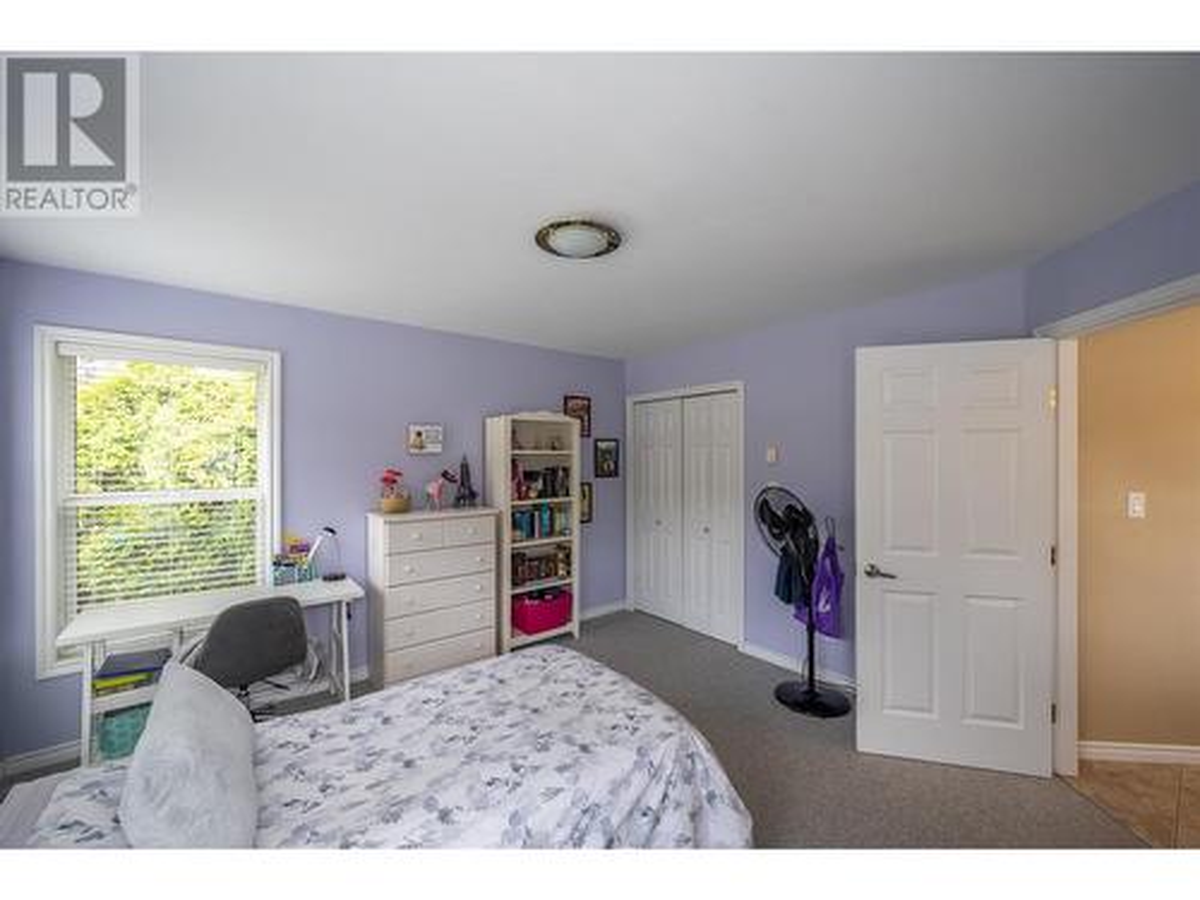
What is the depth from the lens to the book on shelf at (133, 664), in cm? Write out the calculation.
Edge pixels: (98, 668), (168, 660)
True size across the view ≈ 33.3 cm
Size in the image = √((168 − 98)² + (668 − 660)²) = 70 px
Focal length ≈ 460 px
Depth = focal length × true size / size in the image = 460 × 33.3 / 70 = 218.8 cm
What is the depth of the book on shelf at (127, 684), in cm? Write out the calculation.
Edge pixels: (92, 687), (155, 679)
True size across the view ≈ 28.4 cm
Size in the image = √((155 − 92)² + (687 − 679)²) = 64 px
Depth = focal length × true size / size in the image = 460 × 28.4 / 64 = 204.1 cm
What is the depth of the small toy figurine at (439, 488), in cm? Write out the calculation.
Edge pixels: (442, 469), (442, 506)
True size across the view ≈ 27.0 cm
Size in the image = 506 − 469 = 37 px
Depth = focal length × true size / size in the image = 460 × 27.0 / 37 = 335.7 cm
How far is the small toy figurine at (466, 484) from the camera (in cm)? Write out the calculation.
Edge pixels: (466, 456), (459, 506)
True size across the view ≈ 37.4 cm
Size in the image = √((466 − 459)² + (506 − 456)²) = 50 px
Depth = focal length × true size / size in the image = 460 × 37.4 / 50 = 344.1 cm
